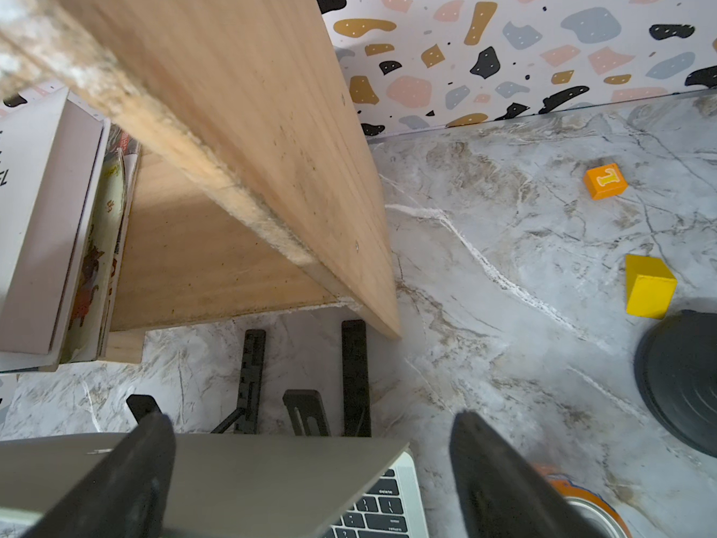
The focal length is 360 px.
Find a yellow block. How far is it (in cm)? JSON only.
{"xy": [649, 275], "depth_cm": 34.2}
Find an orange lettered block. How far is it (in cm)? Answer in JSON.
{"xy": [606, 184], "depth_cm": 39.1}
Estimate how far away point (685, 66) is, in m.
0.402
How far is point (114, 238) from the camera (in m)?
0.325
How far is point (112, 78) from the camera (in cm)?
7.2
